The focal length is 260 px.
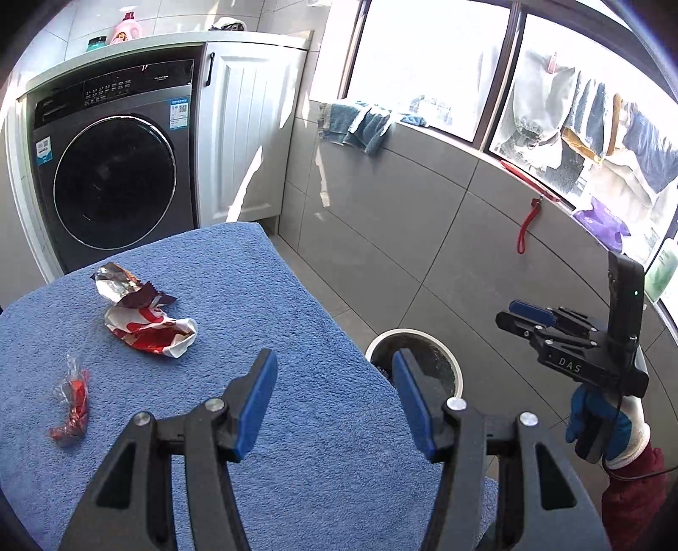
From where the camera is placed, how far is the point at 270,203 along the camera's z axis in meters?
1.149

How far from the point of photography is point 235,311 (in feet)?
1.037

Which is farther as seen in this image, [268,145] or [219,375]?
[268,145]

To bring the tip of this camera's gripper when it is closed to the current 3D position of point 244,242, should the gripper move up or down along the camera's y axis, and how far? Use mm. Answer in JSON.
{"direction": "up", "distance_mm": 107}

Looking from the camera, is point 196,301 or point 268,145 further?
point 268,145

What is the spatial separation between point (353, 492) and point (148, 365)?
25.5 centimetres

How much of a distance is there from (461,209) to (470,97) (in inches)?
14.75

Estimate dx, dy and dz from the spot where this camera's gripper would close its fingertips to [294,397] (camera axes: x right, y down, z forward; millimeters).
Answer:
(-42, 82, 122)

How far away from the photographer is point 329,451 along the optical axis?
0.707 feet

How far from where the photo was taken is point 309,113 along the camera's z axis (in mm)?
843

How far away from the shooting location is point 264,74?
2.289 ft

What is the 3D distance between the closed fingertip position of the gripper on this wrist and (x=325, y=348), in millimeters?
179

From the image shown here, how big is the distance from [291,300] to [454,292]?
1.598 feet

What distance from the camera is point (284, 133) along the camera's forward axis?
940 millimetres

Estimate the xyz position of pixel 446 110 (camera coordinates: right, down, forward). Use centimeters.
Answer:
(33.9, -53.4, 61.0)

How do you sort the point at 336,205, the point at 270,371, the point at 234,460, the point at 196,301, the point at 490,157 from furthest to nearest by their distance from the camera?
the point at 336,205
the point at 490,157
the point at 196,301
the point at 270,371
the point at 234,460

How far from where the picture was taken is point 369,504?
17.9cm

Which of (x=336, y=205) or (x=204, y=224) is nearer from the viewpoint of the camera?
(x=336, y=205)

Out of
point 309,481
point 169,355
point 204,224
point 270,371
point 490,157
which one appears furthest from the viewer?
point 204,224

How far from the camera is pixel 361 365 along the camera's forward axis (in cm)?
29.5

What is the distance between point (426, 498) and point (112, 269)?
0.424 metres

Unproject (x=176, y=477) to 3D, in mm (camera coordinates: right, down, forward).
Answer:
(-146, 177, 156)

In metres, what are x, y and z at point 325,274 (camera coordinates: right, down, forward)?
(-0.043, -0.050, 1.108)

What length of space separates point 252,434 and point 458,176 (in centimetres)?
63.8

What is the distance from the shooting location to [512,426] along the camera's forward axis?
63 millimetres

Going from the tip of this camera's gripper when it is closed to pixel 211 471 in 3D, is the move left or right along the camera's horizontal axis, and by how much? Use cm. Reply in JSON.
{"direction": "left", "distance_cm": 3.1}

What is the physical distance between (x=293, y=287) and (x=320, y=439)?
211 millimetres
